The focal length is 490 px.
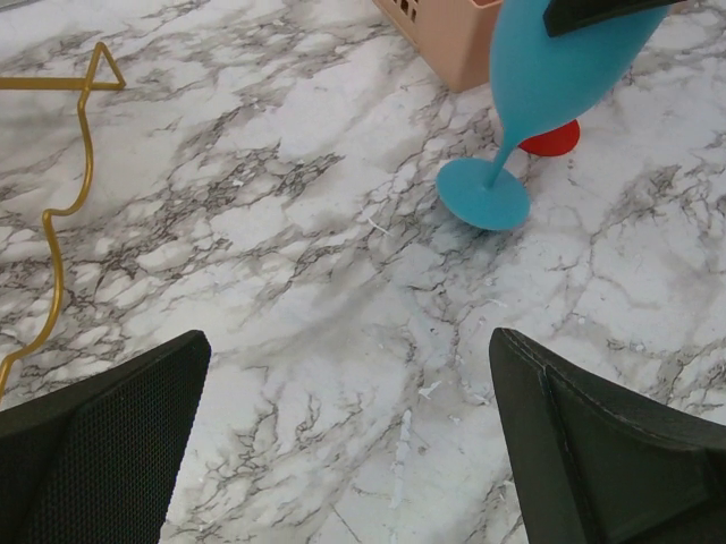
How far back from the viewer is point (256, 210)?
1.292 ft

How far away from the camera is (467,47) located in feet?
1.39

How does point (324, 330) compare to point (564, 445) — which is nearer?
point (564, 445)

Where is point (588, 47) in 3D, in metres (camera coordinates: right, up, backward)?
(0.114, 0.114, -0.246)

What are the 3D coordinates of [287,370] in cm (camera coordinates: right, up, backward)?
(-5.1, -6.7, -33.5)

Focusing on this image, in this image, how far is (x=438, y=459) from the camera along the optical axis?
0.31 m

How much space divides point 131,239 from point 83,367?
0.10 metres

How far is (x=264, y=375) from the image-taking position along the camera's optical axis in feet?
1.09

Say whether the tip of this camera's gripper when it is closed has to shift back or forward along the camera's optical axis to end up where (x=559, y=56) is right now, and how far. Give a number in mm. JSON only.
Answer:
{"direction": "forward", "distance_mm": 103}

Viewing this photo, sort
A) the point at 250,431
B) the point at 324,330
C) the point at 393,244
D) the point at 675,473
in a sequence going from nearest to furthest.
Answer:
the point at 675,473
the point at 250,431
the point at 324,330
the point at 393,244

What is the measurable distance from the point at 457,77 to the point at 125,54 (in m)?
0.32

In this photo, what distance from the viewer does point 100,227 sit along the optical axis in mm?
379

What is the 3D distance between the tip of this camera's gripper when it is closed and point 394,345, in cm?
20.3

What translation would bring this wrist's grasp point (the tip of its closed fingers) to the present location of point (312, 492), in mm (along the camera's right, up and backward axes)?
(-27, -115, -151)

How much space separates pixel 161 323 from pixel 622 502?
327mm

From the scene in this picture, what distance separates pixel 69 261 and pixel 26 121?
0.15 metres

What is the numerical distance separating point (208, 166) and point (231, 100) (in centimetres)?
7.7

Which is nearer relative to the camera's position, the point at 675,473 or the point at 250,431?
the point at 675,473

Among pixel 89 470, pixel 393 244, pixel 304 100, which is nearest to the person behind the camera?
pixel 89 470

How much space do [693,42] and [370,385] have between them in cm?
52.5

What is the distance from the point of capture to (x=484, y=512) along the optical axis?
0.30 m

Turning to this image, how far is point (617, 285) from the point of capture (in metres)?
0.38

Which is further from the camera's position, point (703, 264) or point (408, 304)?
point (703, 264)

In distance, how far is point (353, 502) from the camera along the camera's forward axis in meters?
0.30

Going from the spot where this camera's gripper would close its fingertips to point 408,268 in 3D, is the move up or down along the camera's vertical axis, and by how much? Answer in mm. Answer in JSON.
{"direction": "up", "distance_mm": 24}

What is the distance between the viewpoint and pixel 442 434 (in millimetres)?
321

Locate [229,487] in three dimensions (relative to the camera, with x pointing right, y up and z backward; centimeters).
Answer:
(-8.1, -13.2, -29.9)
